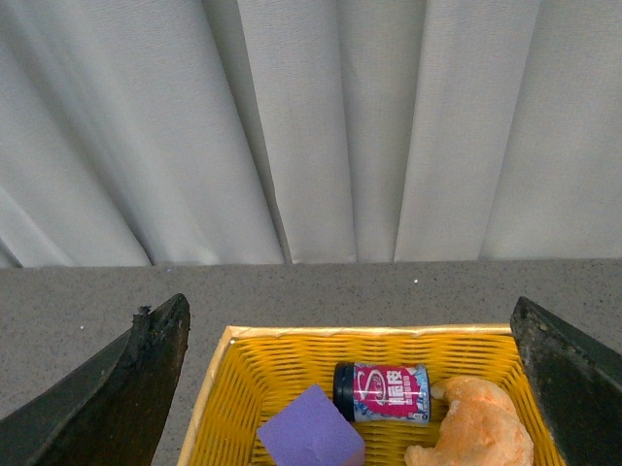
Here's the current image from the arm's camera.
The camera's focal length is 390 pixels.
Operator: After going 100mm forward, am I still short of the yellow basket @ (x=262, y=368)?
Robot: Yes.
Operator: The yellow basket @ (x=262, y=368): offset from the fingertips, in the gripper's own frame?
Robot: Left 55mm; down 221mm; forward 175mm.
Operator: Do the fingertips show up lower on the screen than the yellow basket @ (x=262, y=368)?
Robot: No.
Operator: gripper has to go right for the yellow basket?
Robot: No.
